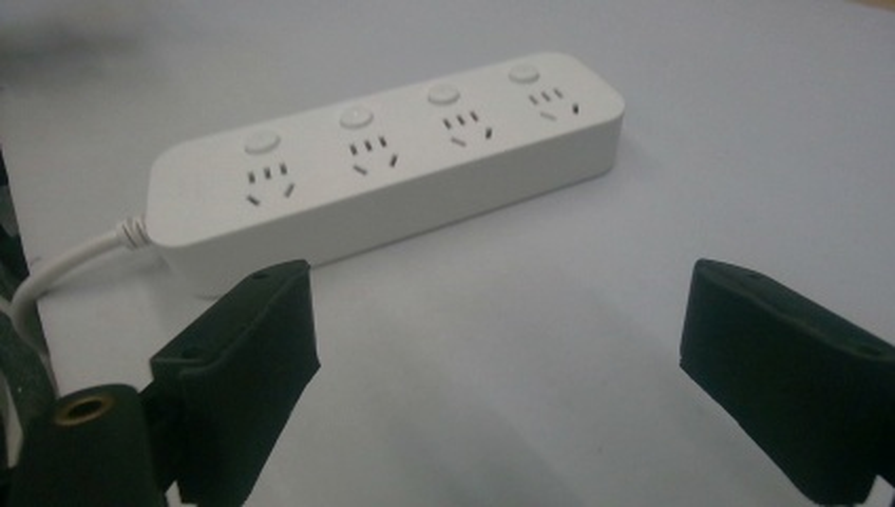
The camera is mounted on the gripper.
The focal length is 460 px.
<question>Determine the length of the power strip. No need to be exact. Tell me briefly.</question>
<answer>around 20cm</answer>
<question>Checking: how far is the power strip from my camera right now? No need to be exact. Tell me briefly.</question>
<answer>Roughly 18cm.</answer>
